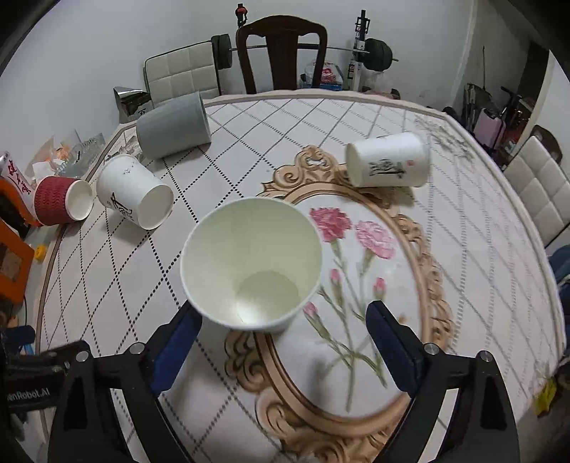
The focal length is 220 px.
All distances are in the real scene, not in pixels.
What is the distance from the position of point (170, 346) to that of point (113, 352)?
165 mm

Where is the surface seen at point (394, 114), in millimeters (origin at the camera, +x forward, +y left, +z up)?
(379, -244, 279)

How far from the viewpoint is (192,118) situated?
0.808 feet

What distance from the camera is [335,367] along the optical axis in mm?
153

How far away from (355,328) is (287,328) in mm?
58

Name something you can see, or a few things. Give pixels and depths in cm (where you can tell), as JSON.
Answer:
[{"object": "wooden chair", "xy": [281, 53], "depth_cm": 74.3}, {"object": "white paper cup", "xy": [249, 264]}, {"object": "white padded chair", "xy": [538, 189]}]

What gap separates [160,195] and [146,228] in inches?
1.58

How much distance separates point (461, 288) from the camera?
18.1 cm

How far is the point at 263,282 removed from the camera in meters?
0.18

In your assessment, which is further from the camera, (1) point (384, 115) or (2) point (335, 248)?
(1) point (384, 115)

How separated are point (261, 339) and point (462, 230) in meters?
0.28

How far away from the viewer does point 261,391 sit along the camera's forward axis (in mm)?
143

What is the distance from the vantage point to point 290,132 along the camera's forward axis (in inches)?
12.54

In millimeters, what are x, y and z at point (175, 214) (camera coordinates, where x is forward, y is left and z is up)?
(235, 128, 32)

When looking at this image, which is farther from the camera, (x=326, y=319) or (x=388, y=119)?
(x=388, y=119)

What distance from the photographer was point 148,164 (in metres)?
0.29

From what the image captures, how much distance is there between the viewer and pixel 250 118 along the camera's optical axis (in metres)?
0.35

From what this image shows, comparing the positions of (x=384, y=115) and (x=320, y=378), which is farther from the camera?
(x=384, y=115)
